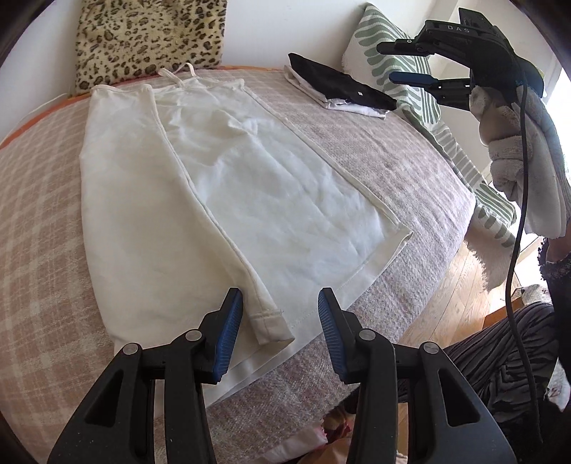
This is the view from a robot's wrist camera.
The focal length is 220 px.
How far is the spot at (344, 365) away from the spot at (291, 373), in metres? Just about 0.070 metres.
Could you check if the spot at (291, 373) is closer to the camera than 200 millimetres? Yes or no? yes
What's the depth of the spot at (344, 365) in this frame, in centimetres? Roughly 6.2 centimetres from the viewpoint.
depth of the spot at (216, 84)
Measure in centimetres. I'd estimate 30.7 centimetres.
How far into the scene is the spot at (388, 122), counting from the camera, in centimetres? Its depth is about 47.3 centimetres.
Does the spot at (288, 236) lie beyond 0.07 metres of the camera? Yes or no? yes
